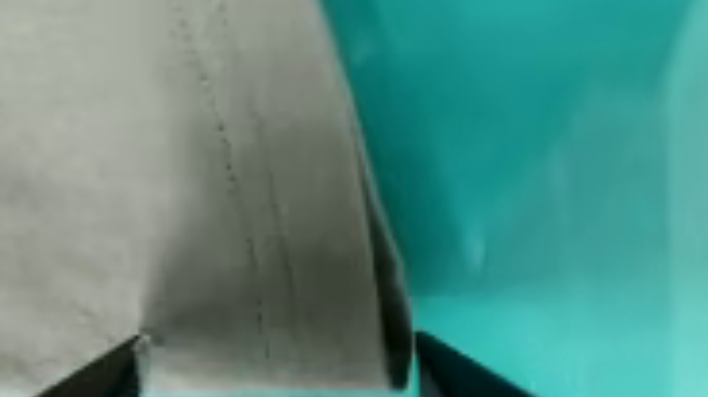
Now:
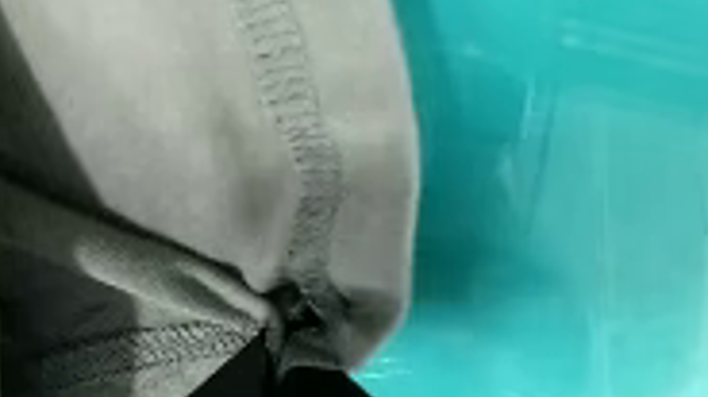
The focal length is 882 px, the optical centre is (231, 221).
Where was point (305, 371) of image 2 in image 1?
on the gripper
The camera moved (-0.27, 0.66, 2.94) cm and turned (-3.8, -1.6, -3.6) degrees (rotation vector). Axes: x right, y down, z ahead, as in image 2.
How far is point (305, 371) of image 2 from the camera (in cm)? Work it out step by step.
Same point in image 1: it moves with the camera, so can't triangulate
Depth by eye ≈ 14.5 cm
